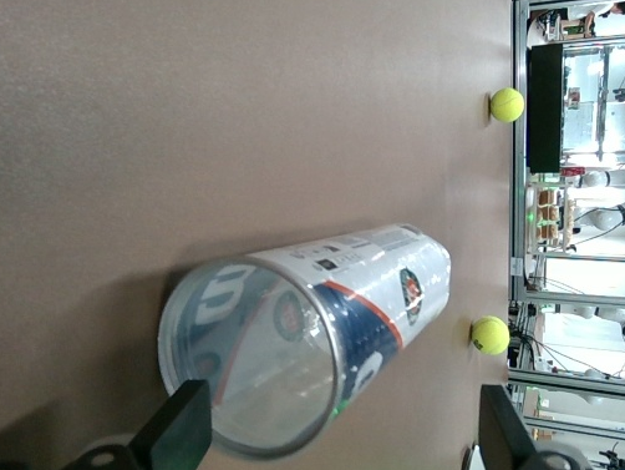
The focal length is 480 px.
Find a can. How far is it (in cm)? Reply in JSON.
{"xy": [288, 328], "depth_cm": 25.7}
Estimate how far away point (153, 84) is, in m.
0.177
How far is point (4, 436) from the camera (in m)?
0.133
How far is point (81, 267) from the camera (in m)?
0.152
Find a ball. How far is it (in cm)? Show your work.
Position in the image: (489, 330)
Opposite edges: (491, 316), (491, 354)
Apparent size = 354 − 316 = 38 px
Real size ≈ 6.8 cm
Depth = focal length × real size / apparent size = 480 × 6.8 / 38 = 85.9 cm
